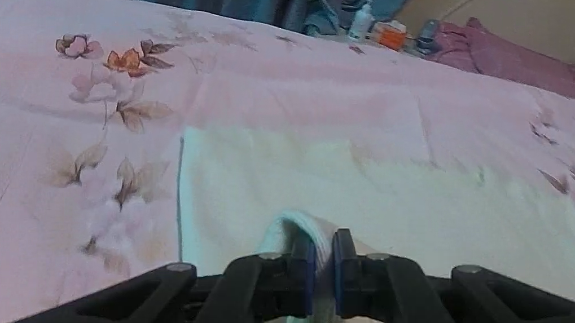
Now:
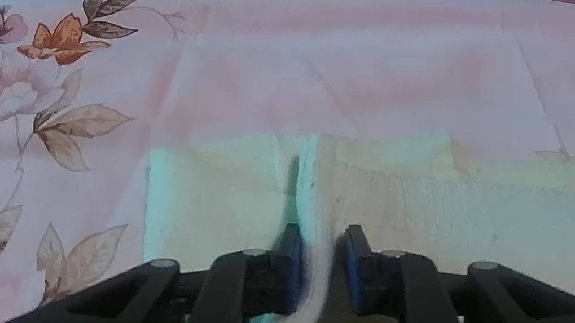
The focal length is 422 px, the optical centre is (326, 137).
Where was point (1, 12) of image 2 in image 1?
[84, 38]
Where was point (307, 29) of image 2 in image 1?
[276, 78]
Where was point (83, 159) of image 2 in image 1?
[144, 129]
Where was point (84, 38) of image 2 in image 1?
[141, 64]
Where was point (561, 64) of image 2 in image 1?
[450, 113]
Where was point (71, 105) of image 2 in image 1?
[139, 99]
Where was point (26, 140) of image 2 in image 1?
[111, 114]
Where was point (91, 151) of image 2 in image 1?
[149, 126]
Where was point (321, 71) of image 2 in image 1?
[281, 102]
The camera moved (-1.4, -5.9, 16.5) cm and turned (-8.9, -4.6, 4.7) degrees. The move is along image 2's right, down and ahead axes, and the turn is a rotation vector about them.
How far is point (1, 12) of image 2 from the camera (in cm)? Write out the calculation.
Same point in image 1: (84, 38)
Lens distortion: too large to triangulate
Depth ≈ 21.3 cm
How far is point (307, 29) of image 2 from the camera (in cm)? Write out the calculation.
Same point in image 1: (276, 78)
Lens distortion: small
With the camera's turn undone = (276, 78) rotated by (8.9, 4.6, -4.7) degrees = (302, 13)
Parallax in y = 13 - 29 = -16 px
Pixels from centre = 13 - 137 = -124 px
Depth = (focal length * move down - pixels from centre * move ahead) / parallax = (422 * (-5.9) - (-124) * 16.5) / (-16) = (-2489.8 - (-2046)) / (-16) = -443.8 / (-16) = 27.7 cm
